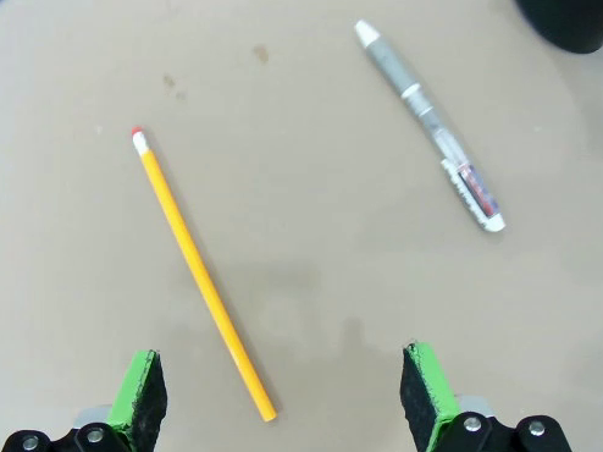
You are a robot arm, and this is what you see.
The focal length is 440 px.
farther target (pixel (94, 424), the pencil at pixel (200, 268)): the pencil at pixel (200, 268)
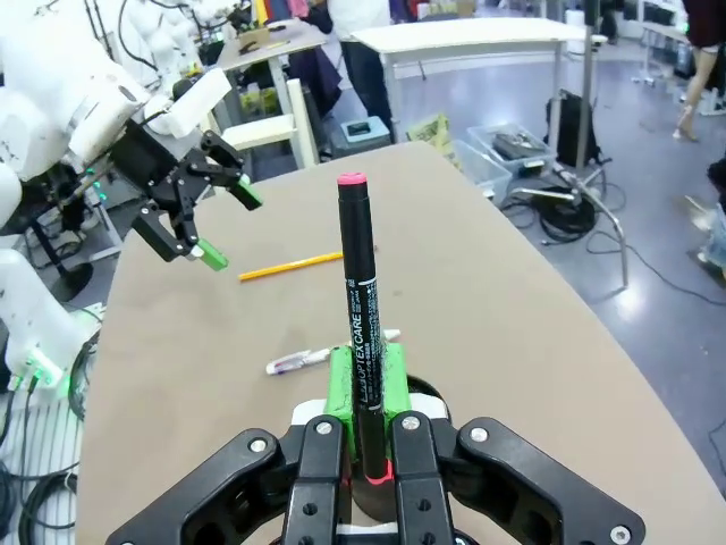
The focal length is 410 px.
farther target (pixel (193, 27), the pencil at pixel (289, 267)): pixel (193, 27)
